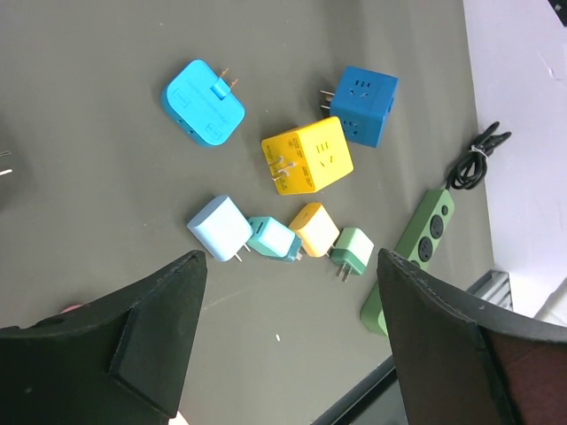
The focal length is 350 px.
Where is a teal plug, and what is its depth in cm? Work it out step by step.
Position in the image: (351, 254)
Edge pixels: (340, 274), (362, 233)
Apparent size = √((362 − 340)² + (274 − 233)²) = 47 px
Actual size ≈ 5.9 cm
Depth = focal length × actual size / apparent size = 350 × 5.9 / 47 = 43.9 cm
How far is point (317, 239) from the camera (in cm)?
36.8
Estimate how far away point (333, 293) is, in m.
0.42
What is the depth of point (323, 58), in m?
0.41
